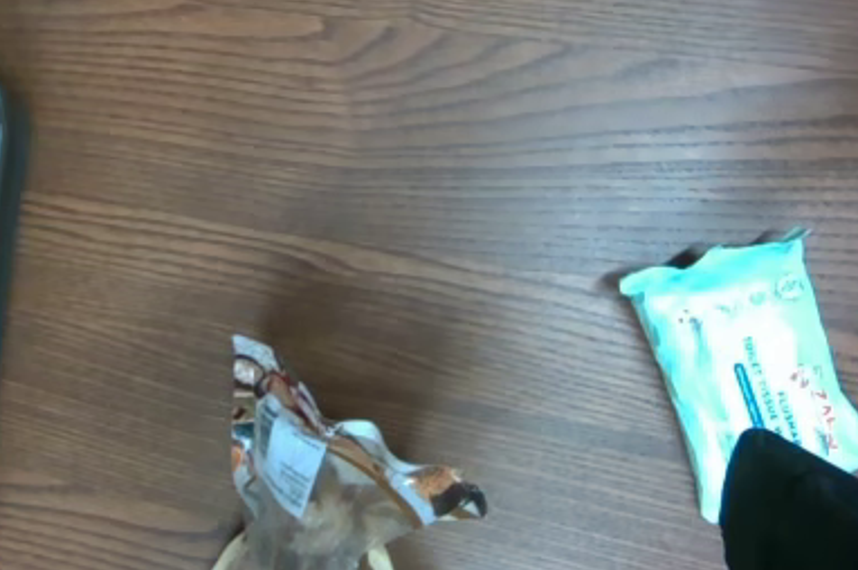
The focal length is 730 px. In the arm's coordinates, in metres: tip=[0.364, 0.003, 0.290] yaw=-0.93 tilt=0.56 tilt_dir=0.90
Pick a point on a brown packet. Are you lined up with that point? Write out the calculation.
Brown packet: at (338, 499)
Going straight down, the gripper lands at: (418, 326)
Error right in the picture ≈ -0.030 m
Error up in the picture ≈ -0.069 m
Picture right, in the arm's axes = (cos(yaw), sin(yaw)) = (cos(-0.93), sin(-0.93)) = (0.598, -0.802)
Picture up, in the arm's axes = (-sin(yaw), cos(yaw)) = (0.802, 0.598)
Move = error right * picture right + error up * picture up = -0.030 * (0.598, -0.802) + (-0.069) * (0.802, 0.598) = (-0.073, -0.017) m
New position = tip + move = (0.364, 0.003) + (-0.073, -0.017) = (0.291, -0.014) m
Distance to move = sqrt((-0.073)^2 + (-0.017)^2) = 0.075 m
Lined up (within 0.02 m)? 0.075 >= 0.02, so no
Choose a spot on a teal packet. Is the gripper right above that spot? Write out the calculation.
Teal packet: at (726, 310)
Going straight down, the gripper lands at: (418, 326)
Error right in the picture ≈ 0.140 m
Error up in the picture ≈ 0.012 m
Picture right, in the arm's axes = (cos(yaw), sin(yaw)) = (cos(-0.93), sin(-0.93)) = (0.598, -0.802)
Picture up, in the arm's axes = (-sin(yaw), cos(yaw)) = (0.802, 0.598)
Move = error right * picture right + error up * picture up = 0.140 * (0.598, -0.802) + 0.012 * (0.802, 0.598) = (0.093, -0.105) m
New position = tip + move = (0.364, 0.003) + (0.093, -0.105) = (0.457, -0.102) m
Distance to move = sqrt(0.093^2 + (-0.105)^2) = 0.140 m
Lined up (within 0.02 m)? 0.140 >= 0.02, so no
